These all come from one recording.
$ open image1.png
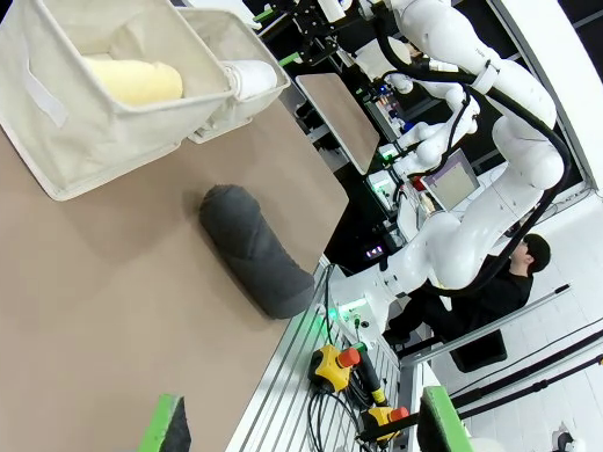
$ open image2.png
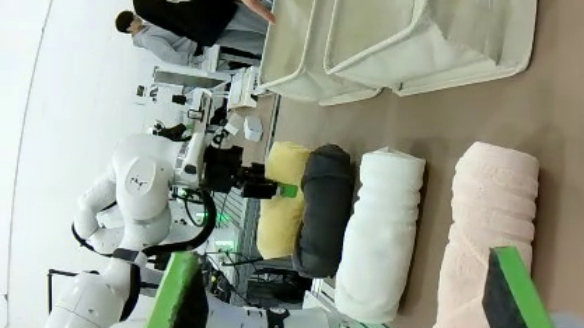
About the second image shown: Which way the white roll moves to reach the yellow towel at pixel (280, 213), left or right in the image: left.
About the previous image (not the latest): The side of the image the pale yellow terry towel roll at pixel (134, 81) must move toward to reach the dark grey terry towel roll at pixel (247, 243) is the right.
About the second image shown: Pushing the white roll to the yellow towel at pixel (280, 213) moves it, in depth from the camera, farther
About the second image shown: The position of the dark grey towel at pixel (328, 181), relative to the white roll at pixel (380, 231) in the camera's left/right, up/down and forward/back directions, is 71 millimetres left, 39 millimetres up and 192 millimetres forward.
